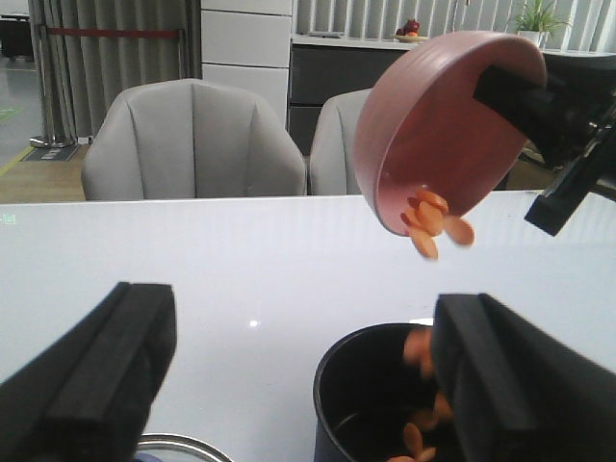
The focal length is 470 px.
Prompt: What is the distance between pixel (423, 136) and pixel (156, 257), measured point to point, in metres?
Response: 0.467

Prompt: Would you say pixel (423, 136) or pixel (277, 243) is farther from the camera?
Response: pixel (277, 243)

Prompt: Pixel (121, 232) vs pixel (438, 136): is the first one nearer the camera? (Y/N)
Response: N.

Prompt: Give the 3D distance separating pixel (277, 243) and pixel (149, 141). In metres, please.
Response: 0.503

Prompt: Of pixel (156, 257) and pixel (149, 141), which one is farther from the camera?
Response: pixel (149, 141)

